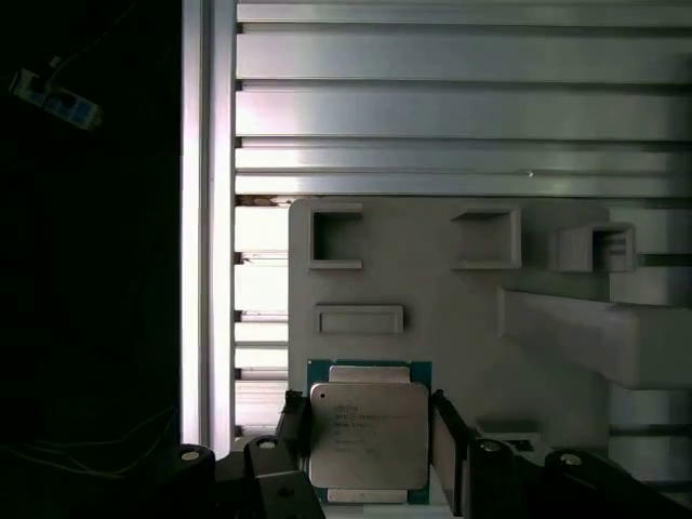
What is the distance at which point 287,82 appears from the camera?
0.966 feet

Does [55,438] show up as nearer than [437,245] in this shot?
No

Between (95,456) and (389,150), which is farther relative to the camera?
(95,456)

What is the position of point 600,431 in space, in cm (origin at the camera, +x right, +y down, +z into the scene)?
(17.4, 11.1, 28.7)

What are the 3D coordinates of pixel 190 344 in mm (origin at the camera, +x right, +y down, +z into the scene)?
(-104, 52, 292)

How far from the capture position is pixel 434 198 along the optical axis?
296 millimetres

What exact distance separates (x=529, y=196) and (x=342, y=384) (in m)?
0.212

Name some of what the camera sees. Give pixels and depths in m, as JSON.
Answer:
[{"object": "cpu", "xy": [369, 446], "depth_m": 0.149}, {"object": "table", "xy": [454, 108], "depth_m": 0.293}, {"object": "grey holder", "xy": [434, 281], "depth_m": 0.286}]

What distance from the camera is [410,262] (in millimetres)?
286

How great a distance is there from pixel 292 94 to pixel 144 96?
1.014m

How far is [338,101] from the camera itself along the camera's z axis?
29.3cm

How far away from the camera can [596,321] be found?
0.552 ft

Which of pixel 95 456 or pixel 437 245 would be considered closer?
pixel 437 245

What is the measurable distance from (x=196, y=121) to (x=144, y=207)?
0.928 meters

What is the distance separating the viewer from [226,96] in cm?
29.2

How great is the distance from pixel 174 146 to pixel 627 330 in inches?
45.89

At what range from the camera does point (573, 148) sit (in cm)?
29.4

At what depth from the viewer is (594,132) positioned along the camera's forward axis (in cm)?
29.3
